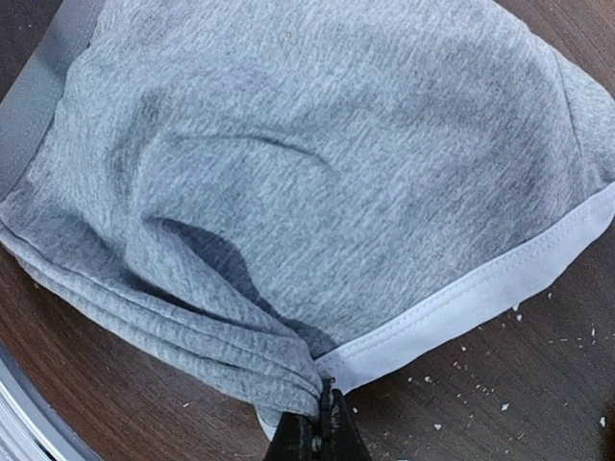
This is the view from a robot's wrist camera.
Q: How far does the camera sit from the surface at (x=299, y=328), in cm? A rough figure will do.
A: 10 centimetres.
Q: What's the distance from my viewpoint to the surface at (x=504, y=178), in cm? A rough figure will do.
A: 9 centimetres.
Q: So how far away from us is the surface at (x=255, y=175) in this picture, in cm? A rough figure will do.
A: 9 centimetres.
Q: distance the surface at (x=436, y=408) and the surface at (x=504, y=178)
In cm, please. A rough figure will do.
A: 8 centimetres.
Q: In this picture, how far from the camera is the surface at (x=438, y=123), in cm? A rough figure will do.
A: 9 centimetres.
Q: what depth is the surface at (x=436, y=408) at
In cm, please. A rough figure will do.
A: 10 centimetres.
